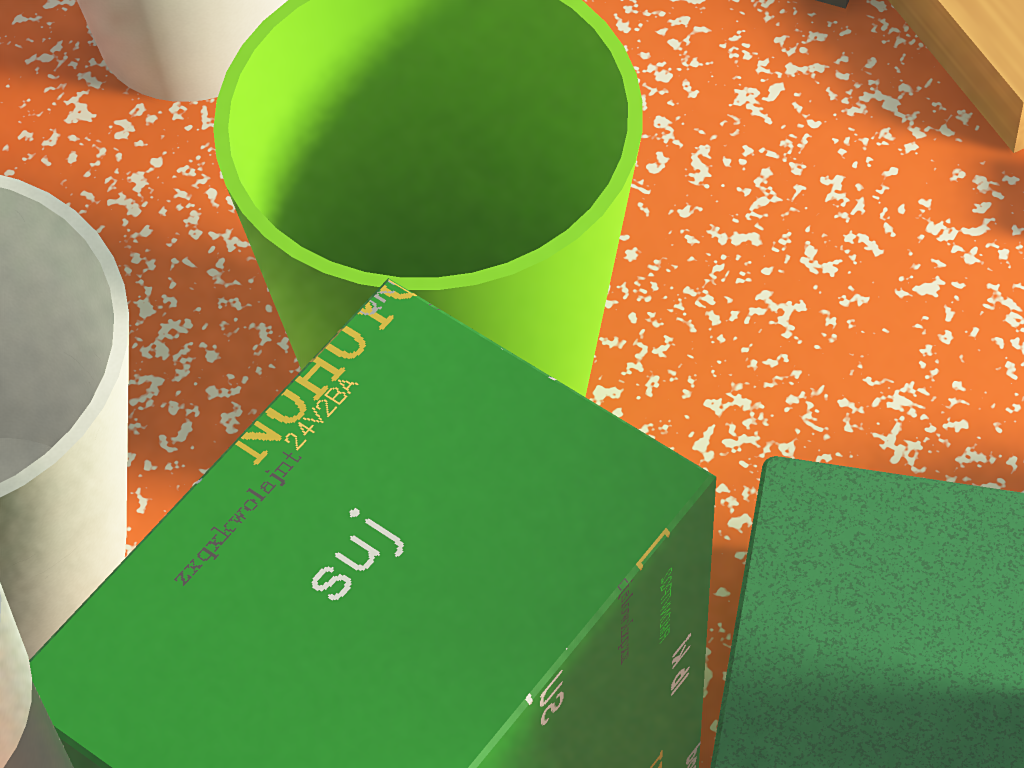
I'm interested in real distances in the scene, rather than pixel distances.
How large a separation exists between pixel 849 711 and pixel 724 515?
3.29 inches

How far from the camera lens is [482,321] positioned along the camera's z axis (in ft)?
1.78

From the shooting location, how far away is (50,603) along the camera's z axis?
1.916ft

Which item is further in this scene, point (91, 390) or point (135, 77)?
point (135, 77)

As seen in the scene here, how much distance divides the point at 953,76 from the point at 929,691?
19.8cm

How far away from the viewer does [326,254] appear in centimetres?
61.8

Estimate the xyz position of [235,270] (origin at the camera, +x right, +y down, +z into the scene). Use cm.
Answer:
(-6.7, -2.7, 66.1)

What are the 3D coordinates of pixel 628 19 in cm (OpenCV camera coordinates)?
(3.0, -9.3, 70.1)

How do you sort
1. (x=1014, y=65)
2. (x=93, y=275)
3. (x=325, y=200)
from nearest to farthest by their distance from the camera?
1. (x=93, y=275)
2. (x=325, y=200)
3. (x=1014, y=65)

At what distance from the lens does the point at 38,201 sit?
568mm

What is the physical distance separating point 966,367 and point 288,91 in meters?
0.17

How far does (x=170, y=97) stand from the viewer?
2.262ft

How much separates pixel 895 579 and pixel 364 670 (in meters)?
0.17

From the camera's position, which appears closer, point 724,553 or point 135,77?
point 724,553

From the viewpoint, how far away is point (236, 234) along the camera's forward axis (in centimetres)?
66.7

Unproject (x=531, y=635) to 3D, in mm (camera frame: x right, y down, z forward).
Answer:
(3, 39, 424)

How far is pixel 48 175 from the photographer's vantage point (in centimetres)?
67.9

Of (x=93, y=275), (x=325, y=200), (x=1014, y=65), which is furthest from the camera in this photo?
(x=1014, y=65)

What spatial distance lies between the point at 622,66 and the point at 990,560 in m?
0.13

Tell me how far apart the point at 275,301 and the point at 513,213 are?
74 mm

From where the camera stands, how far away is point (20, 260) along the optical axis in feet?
1.92

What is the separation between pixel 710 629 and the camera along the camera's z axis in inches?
23.75
